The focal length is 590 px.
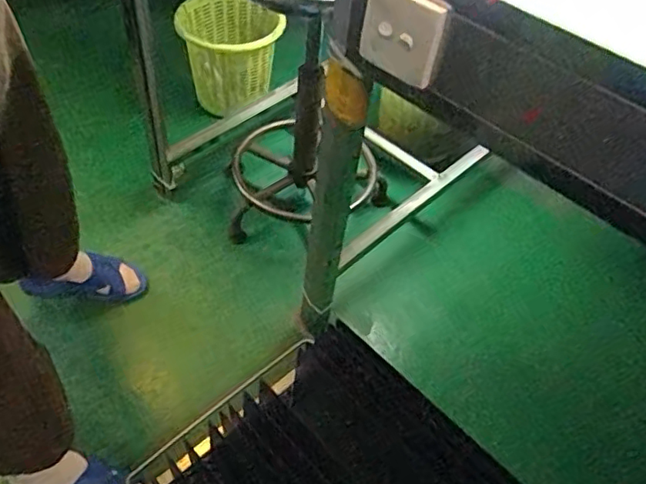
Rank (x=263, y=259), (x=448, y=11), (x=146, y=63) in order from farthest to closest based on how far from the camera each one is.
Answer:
(x=263, y=259) → (x=146, y=63) → (x=448, y=11)

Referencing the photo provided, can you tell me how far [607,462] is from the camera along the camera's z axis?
1188 millimetres

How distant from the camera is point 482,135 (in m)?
0.63

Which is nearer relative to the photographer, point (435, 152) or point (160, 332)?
point (160, 332)

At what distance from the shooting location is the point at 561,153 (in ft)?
1.86

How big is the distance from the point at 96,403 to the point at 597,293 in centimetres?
96.4

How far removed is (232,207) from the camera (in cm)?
141.9

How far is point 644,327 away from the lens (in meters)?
1.10

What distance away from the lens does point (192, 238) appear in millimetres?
1368

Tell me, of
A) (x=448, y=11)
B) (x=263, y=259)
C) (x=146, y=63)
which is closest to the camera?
(x=448, y=11)

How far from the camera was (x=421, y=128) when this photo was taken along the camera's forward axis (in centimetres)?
142.3

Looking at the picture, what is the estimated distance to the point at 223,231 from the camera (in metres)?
1.39

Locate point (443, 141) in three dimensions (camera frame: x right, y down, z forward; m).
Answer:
(0.271, -0.228, 1.384)

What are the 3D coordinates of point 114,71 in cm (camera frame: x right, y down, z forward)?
(-49.7, -40.6, 138.1)

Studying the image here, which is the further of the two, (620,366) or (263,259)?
(263,259)

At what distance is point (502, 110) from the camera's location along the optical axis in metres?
0.60

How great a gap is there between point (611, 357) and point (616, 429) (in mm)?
140

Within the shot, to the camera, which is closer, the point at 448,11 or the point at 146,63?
the point at 448,11

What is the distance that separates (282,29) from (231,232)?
55.3 cm

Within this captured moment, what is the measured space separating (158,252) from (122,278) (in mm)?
155

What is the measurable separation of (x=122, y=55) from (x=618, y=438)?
133.4 cm

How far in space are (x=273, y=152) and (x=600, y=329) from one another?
77.3 cm

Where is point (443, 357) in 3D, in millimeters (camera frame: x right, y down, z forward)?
(289, 279, 1460)
